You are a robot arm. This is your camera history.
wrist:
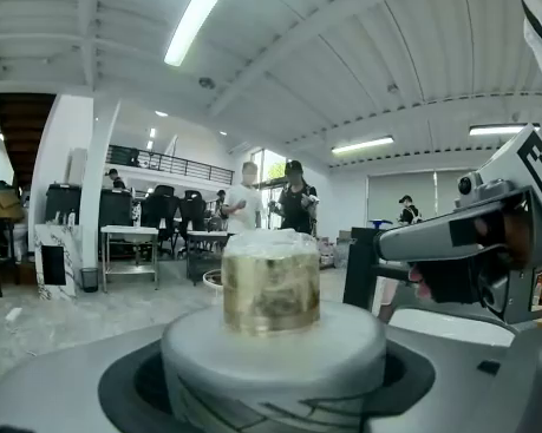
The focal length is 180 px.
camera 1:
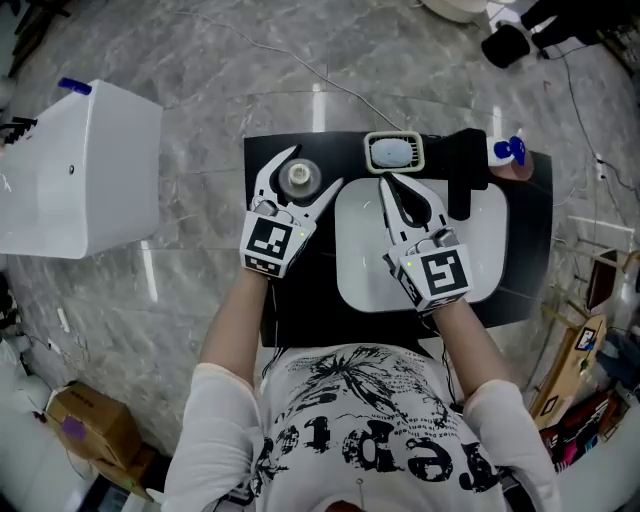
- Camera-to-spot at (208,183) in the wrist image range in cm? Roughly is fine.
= 941
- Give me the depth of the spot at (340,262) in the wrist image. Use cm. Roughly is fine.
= 491
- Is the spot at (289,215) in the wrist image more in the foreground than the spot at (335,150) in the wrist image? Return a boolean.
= True
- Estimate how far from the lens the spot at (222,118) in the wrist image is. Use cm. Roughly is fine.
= 333
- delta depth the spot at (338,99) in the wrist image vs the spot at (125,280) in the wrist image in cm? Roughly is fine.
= 34
